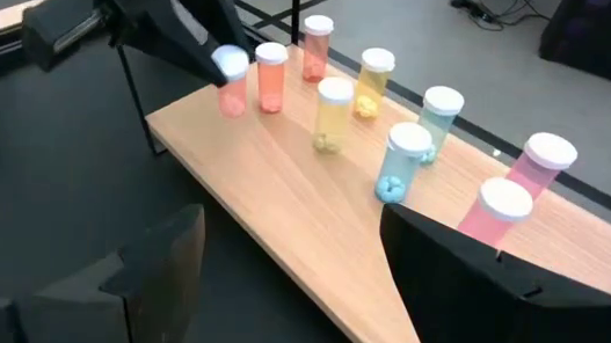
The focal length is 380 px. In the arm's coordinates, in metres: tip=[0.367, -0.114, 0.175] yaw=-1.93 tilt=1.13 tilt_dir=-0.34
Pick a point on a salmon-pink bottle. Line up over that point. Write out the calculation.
Salmon-pink bottle: pixel (230, 89)
Where the gripper would land: below the image
Offset right in the image ~ -0.034 m
Offset up in the image ~ 0.168 m
Image right, in the arm's axes = (cos(yaw), sin(yaw)) = (cos(-1.93), sin(-1.93)) = (-0.352, -0.936)
Image up, in the arm's axes = (-sin(yaw), cos(yaw)) = (0.936, -0.352)
Move = offset right * image right + offset up * image up = -0.034 * (-0.352, -0.936) + 0.168 * (0.936, -0.352) = (0.169, -0.027) m
Goal = tip + move = (0.367, -0.114) + (0.169, -0.027) = (0.536, -0.141) m
Length of the move = sqrt(0.169**2 + (-0.027)**2) = 0.171 m
Lined up before the move (within 0.02 m)? 0.171 >= 0.02, so no
